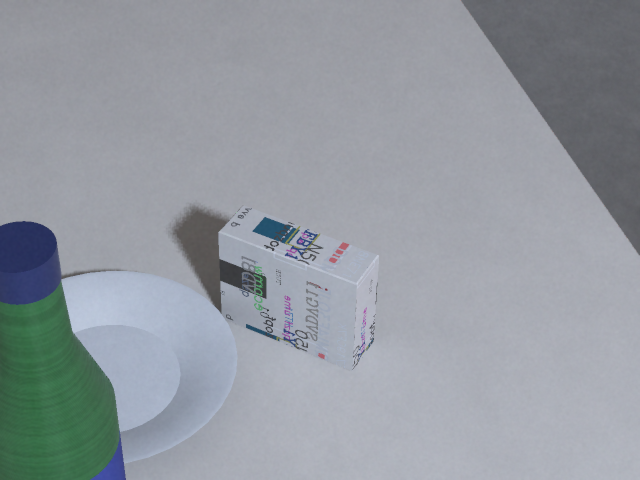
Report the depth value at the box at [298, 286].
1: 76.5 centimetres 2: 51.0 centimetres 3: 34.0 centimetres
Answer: 1
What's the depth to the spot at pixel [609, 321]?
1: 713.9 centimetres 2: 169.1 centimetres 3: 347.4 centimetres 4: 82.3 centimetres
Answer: 4
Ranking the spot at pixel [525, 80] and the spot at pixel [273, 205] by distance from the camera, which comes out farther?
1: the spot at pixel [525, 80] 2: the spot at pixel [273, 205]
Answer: 1
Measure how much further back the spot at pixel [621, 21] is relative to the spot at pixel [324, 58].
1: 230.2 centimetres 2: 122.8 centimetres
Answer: 2
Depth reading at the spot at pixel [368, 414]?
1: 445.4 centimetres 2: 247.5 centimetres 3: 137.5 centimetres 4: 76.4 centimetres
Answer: 4
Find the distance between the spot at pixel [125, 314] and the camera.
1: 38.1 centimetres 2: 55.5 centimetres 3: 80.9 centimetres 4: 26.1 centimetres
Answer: 3
